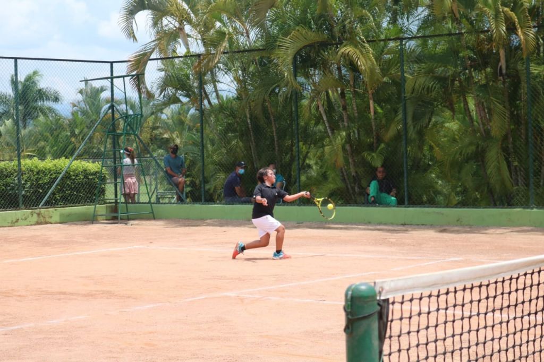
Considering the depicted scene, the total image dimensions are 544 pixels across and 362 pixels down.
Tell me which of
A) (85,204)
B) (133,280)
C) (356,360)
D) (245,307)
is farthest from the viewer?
(85,204)

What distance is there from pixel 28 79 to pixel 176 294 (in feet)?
39.5

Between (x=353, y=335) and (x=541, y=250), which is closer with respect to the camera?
(x=353, y=335)

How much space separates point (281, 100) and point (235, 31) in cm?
249

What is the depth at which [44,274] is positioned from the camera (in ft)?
33.3

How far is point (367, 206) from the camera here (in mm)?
16281

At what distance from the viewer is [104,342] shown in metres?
6.01

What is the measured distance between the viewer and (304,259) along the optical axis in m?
11.0

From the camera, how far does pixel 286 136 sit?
59.4 feet

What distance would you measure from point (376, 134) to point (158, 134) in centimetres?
2282

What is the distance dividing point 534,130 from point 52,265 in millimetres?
8663

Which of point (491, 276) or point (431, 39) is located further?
point (431, 39)

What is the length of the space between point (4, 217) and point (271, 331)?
39.5 feet

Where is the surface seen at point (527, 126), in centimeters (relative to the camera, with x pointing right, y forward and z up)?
(463, 1484, 99)

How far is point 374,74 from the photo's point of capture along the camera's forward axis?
51.8 ft

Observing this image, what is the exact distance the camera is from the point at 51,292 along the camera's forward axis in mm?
8578

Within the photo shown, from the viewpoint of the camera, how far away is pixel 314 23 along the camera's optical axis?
16.8 meters

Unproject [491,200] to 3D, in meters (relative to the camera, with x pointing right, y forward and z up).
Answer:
(4.14, 15.48, -0.38)

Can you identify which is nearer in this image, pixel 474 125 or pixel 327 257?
pixel 327 257

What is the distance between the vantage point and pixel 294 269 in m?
9.91

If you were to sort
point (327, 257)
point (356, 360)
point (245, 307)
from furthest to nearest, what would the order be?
point (327, 257), point (245, 307), point (356, 360)

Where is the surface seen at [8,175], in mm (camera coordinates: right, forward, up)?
(-5579, 17312, 107)

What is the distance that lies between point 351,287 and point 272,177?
8626 mm
